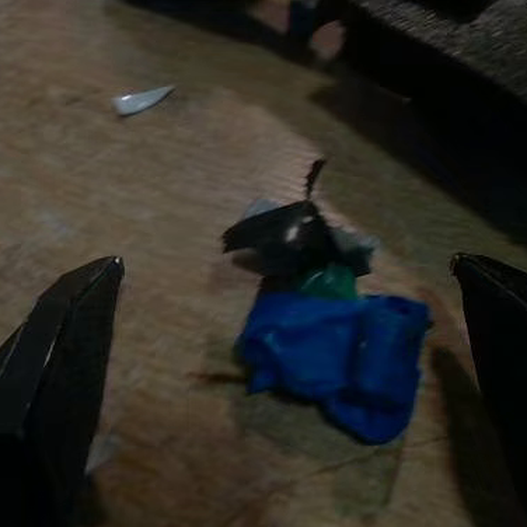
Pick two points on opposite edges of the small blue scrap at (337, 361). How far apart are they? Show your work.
Actual size ≈ 3.3 cm
Edge pixels: (238, 345), (420, 376)
Size in pixels = √((420 − 238)² + (376 − 345)²) = 185 px
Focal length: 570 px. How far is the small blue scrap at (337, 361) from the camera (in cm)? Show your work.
Distance from the camera = focal length × actual size / size in pixels = 570 × 3.3 / 185 = 10.2 cm
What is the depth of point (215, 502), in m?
0.097
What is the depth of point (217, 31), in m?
0.203
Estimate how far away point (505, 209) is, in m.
0.142
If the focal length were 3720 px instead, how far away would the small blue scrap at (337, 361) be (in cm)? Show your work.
Distance from the camera = focal length × actual size / size in pixels = 3720 × 3.3 / 185 = 66.4 cm
